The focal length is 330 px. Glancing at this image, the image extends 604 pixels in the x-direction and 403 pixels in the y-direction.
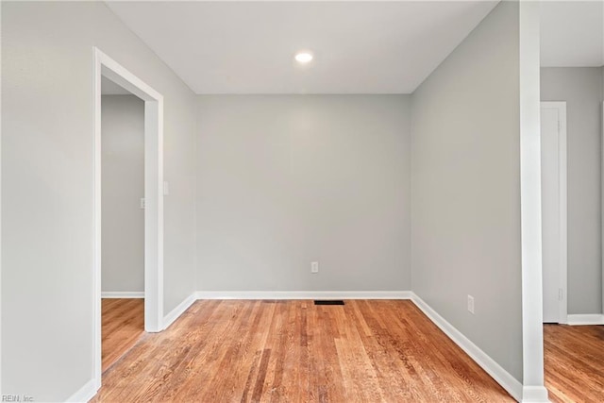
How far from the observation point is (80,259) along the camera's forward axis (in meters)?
1.92

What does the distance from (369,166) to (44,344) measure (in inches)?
134

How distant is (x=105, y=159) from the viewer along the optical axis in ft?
13.5

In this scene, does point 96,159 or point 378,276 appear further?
point 378,276

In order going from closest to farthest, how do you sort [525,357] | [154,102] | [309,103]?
[525,357] < [154,102] < [309,103]

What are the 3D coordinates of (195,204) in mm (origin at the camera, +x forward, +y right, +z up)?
(4031, -1314, -35)

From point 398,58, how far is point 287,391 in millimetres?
2850

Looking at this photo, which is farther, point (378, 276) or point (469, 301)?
point (378, 276)

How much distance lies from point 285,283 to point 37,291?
275 centimetres

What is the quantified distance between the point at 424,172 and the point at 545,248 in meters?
1.35

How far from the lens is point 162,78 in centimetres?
306

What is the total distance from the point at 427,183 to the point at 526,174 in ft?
5.07

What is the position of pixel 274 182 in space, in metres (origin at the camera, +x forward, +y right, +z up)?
(4.04, -0.34, 0.23)

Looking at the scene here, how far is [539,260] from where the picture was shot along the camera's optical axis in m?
1.94

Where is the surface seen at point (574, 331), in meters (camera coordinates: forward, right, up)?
(2.99, 2.50, -1.19)

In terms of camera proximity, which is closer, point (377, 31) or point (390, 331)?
point (377, 31)

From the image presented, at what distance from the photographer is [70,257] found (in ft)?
6.01

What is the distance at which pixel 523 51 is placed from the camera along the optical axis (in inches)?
75.5

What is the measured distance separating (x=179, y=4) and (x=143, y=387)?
2.50 m

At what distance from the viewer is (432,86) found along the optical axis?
131 inches

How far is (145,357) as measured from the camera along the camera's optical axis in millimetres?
2508

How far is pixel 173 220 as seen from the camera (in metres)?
3.35

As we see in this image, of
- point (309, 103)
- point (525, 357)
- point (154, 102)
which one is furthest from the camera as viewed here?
point (309, 103)
